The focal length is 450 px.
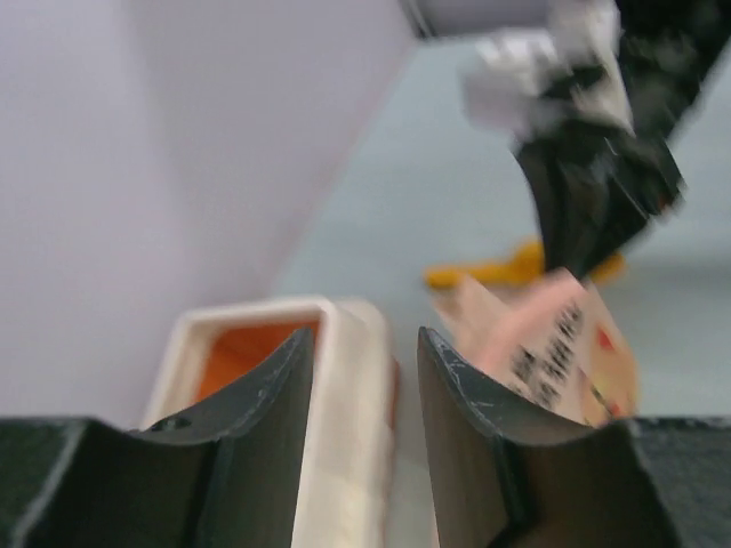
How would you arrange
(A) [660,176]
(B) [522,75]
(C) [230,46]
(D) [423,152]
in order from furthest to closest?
1. (D) [423,152]
2. (C) [230,46]
3. (A) [660,176]
4. (B) [522,75]

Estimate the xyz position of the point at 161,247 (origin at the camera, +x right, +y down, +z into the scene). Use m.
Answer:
(-0.285, -0.042, 0.609)

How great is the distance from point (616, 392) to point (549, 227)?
0.544 feet

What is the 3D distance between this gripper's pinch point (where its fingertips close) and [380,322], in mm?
328

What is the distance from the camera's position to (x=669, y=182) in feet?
0.82

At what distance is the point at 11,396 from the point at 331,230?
0.47m

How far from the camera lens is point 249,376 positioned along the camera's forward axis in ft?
0.33

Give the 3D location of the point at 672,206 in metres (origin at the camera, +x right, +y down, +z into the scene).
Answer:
(0.183, -0.043, 0.268)

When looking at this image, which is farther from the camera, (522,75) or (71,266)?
(71,266)

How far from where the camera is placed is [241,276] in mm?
717

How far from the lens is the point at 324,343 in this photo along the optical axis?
16.66 inches

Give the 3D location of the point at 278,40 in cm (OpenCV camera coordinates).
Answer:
(-13.8, -35.8, 66.9)

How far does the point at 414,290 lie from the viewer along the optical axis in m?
0.61

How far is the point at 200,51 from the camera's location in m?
0.59

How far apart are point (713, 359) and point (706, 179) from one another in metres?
0.21

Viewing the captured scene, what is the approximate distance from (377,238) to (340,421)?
13.25 inches

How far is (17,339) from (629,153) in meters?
0.62

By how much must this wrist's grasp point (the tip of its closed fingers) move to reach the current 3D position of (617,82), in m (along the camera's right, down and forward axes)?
(0.125, -0.114, 0.070)

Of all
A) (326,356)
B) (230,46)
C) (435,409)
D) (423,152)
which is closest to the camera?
(435,409)

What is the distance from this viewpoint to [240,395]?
0.09 meters

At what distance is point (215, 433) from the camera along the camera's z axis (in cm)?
6.7

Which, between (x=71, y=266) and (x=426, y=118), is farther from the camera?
(x=426, y=118)

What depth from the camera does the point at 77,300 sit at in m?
0.55

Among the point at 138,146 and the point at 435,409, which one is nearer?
the point at 435,409

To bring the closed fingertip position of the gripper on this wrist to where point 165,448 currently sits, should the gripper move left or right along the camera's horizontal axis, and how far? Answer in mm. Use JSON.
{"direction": "left", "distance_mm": 17}

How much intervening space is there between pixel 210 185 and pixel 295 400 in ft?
1.95

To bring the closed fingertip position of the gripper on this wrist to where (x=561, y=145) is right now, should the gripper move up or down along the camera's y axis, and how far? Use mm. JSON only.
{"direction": "up", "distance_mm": 88}
